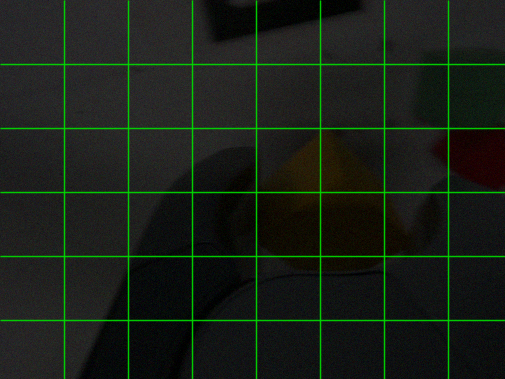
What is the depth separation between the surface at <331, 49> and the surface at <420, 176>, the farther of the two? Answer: approx. 2.0 inches
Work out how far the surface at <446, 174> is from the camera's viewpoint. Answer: approx. 9.8 inches
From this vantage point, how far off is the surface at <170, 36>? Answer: approx. 7.7 inches
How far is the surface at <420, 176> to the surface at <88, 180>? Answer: approx. 10.7 inches
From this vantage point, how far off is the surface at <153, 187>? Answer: approx. 10.0 inches
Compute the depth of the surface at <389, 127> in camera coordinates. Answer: approx. 9.0 inches
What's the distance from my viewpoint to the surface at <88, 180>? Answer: approx. 9.8 inches
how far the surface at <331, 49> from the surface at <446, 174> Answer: approx. 5.6 inches
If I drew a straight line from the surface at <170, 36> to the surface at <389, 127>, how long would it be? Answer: approx. 6.6 inches
